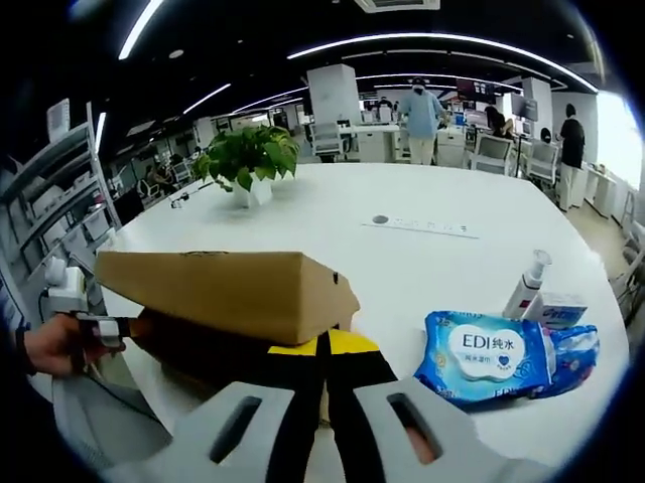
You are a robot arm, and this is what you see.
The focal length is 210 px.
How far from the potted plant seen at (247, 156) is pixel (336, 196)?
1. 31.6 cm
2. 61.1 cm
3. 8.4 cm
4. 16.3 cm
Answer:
1
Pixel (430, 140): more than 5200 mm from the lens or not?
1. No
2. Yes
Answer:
1
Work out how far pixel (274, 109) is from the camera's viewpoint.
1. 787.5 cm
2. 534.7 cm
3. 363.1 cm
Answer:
2
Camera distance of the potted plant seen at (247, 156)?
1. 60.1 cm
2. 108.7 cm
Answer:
1
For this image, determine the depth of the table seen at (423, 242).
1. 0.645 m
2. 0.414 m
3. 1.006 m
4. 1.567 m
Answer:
2
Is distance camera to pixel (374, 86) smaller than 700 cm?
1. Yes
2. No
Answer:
1
